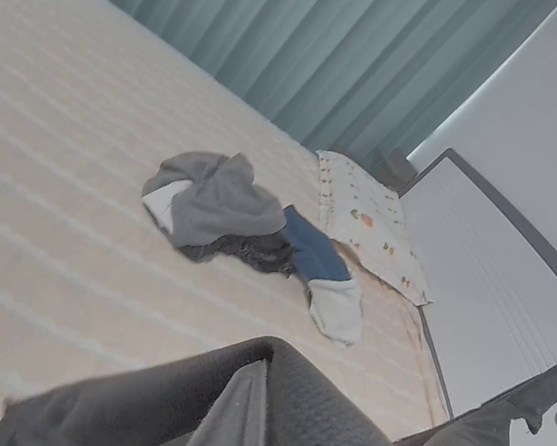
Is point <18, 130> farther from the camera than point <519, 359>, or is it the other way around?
point <519, 359>

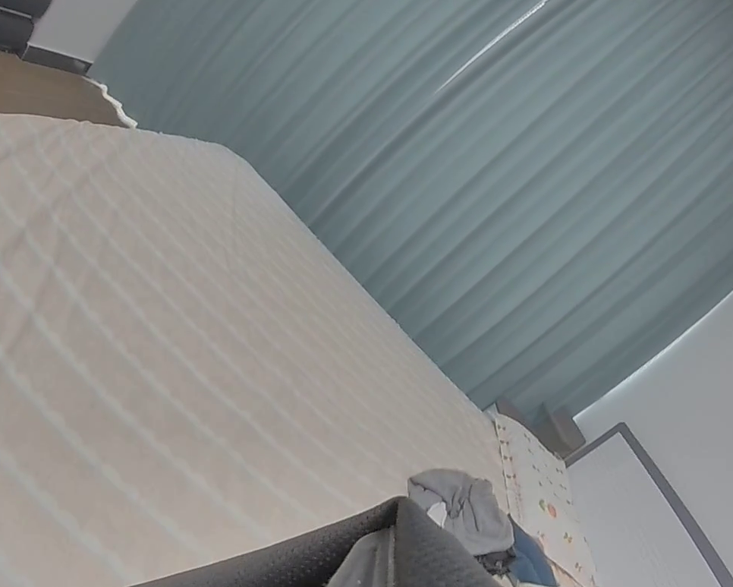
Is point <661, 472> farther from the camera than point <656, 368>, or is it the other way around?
point <656, 368>

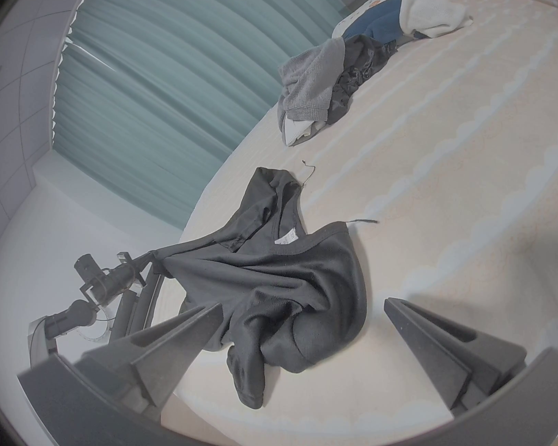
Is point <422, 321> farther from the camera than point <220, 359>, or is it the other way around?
point <220, 359>

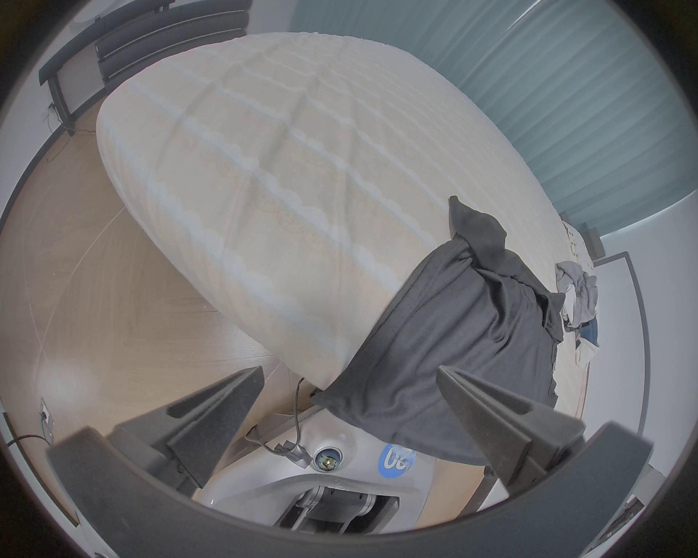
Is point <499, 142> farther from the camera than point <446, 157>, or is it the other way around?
point <499, 142>

